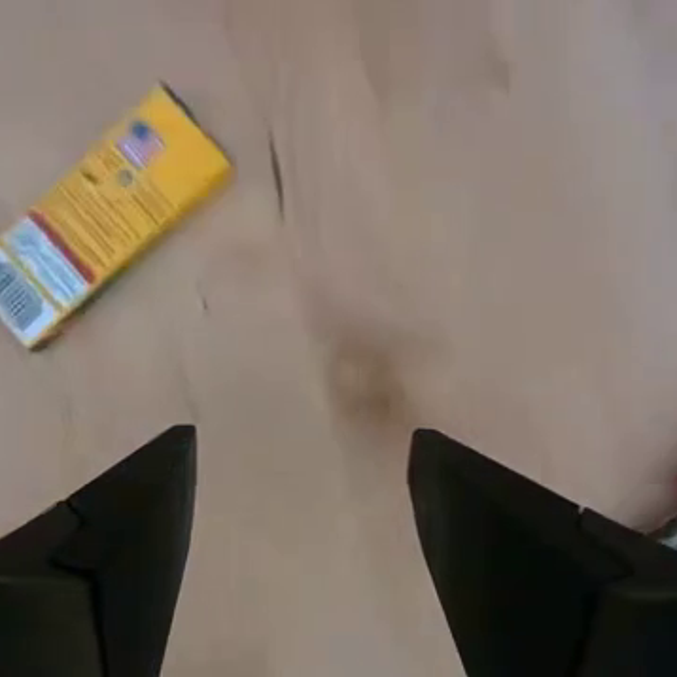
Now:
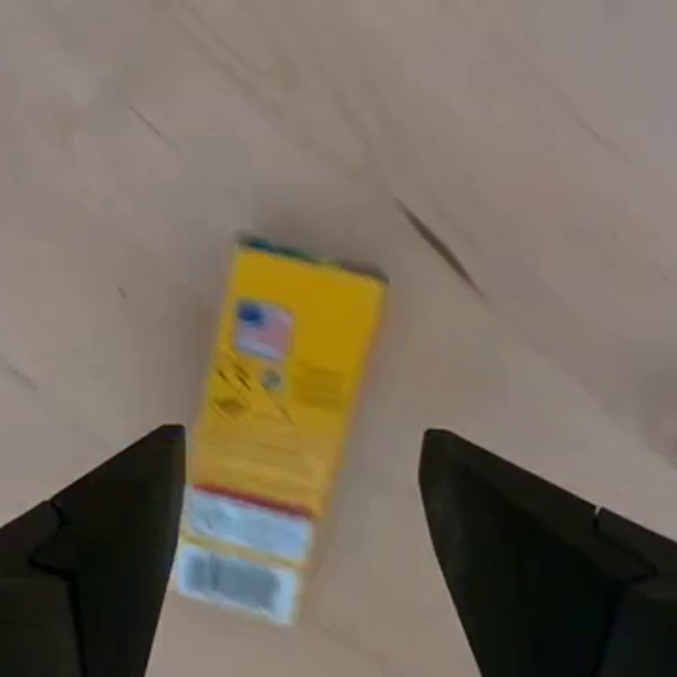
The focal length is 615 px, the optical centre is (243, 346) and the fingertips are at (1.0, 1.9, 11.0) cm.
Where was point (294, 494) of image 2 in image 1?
[90, 259]
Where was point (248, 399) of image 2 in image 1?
[102, 182]
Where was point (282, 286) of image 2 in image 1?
[170, 125]
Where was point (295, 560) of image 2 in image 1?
[61, 304]
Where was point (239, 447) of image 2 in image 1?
[76, 206]
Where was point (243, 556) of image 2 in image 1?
[30, 280]
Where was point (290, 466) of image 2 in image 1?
[100, 240]
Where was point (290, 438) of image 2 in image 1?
[111, 221]
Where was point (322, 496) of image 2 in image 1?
[107, 274]
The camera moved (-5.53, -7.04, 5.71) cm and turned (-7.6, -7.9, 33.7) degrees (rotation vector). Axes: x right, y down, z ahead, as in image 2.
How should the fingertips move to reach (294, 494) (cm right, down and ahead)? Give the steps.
Same point in image 1: (90, 259)
Lens distortion: small
Corrected for the turn = (90, 259) rotated by (7.6, 7.9, -33.7) degrees = (126, 258)
Shift in y = 258 − 494 = -236 px
Pixels from centre = 258 − 346 = -88 px
Depth = (focal length × move down − pixels from centre × move ahead) ÷ shift = (615 × (-7.04) − (-88) × 5.71) ÷ (-236) = (-4329.6 − (-502.48)) ÷ (-236) = -3827.12 ÷ (-236) = 16.2 cm
Right of the camera = (x − centre x) × depth ÷ focal length = (294 − 243) × 16.2 ÷ 615 = 1.3 cm
Down from the camera = (y − centre y) × depth ÷ focal length = (494 − 346) × 16.2 ÷ 615 = 3.9 cm
Offset = (right, down, depth) − fingertips = (1.3, 3.9, 16.2) − (1.0, 1.9, 11.0) = (0.3, 2.0, 5.2) cm
Between the fingers? no
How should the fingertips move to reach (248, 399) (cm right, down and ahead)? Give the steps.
Same point in image 1: (102, 182)
Lens distortion: small
Corrected for the turn = (102, 182) rotated by (7.6, 7.9, -33.7) degrees = (91, 186)
Shift in y = 186 − 399 = -213 px
Pixels from centre = 186 − 346 = -160 px
Depth = (focal length × move down − pixels from centre × move ahead) ÷ shift = (615 × (-7.04) − (-160) × 5.71) ÷ (-213) = (-4329.6 − (-913.6)) ÷ (-213) = -3416 ÷ (-213) = 16.0 cm
Right of the camera = (x − centre x) × depth ÷ focal length = (248 − 243) × 16.0 ÷ 615 = 0.1 cm
Down from the camera = (y − centre y) × depth ÷ focal length = (399 − 346) × 16.0 ÷ 615 = 1.4 cm
Offset = (right, down, depth) − fingertips = (0.1, 1.4, 16.0) − (1.0, 1.9, 11.0) = (-0.9, -0.5, 5.0) cm
Between the fingers? no
